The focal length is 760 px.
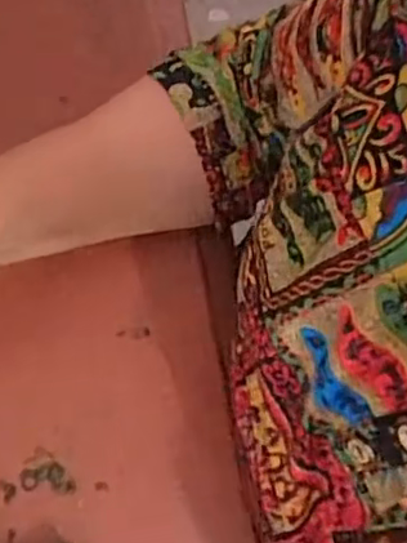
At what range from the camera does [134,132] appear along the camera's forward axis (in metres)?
0.386

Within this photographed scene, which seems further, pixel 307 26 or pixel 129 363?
pixel 129 363

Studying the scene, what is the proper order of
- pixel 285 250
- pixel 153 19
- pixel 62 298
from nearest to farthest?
pixel 285 250 < pixel 62 298 < pixel 153 19

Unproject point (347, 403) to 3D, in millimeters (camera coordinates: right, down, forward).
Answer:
(56, 51, 313)

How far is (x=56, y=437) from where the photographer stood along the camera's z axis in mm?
419

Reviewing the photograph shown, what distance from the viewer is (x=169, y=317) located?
44.4cm

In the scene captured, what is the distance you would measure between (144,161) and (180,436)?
0.150 meters

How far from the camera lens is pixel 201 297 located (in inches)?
17.71

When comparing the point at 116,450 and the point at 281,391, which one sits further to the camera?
the point at 116,450

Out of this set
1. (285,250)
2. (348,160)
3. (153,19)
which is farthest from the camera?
(153,19)

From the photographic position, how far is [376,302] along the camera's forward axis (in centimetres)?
28.1

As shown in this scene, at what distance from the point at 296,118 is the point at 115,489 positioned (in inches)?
8.48

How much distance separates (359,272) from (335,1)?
0.382 feet

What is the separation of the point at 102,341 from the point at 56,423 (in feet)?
0.166

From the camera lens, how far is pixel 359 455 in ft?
1.038

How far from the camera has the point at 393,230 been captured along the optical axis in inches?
10.53

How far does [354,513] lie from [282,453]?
0.037m

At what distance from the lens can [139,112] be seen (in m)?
0.393

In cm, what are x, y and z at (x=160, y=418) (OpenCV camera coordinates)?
(-2.4, 7.9, 42.6)

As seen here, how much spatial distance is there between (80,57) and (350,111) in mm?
405

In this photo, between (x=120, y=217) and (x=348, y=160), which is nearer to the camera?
(x=348, y=160)

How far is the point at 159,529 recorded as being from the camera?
40.9 cm

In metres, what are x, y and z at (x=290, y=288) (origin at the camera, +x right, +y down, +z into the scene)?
(0.035, 0.006, 0.315)
